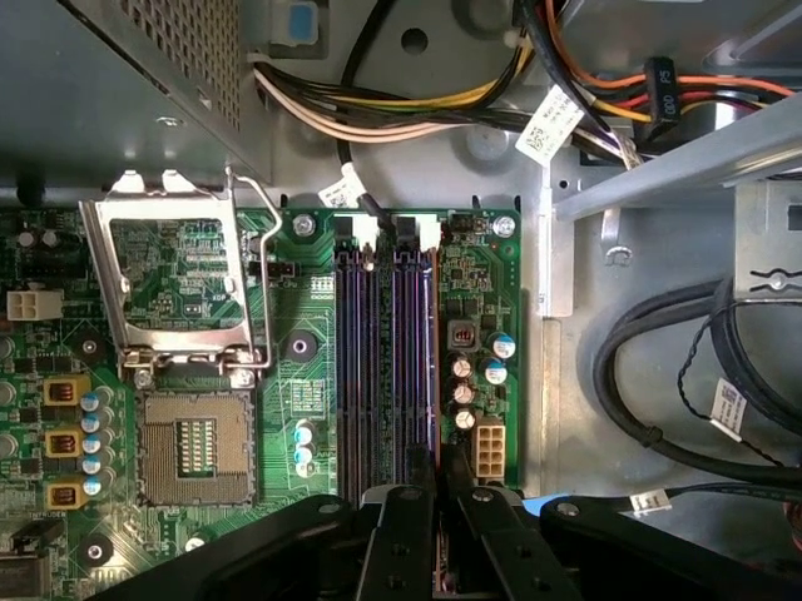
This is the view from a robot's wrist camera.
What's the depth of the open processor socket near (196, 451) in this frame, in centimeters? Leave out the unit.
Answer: 17.7
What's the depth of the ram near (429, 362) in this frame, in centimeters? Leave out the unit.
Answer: 17.1
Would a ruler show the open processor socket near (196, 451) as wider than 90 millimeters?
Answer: No.
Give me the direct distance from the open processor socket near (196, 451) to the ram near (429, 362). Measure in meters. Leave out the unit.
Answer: 0.090
